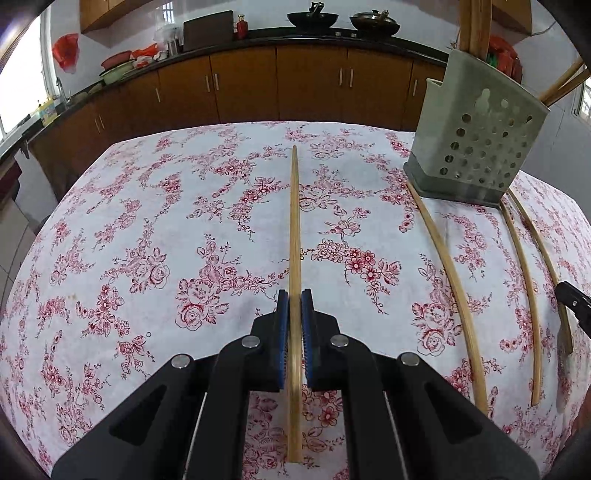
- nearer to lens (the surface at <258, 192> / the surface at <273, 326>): the surface at <273, 326>
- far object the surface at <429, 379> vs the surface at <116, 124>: the surface at <116, 124>
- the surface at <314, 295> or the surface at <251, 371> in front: the surface at <251, 371>
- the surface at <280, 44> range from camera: 86.2 centimetres
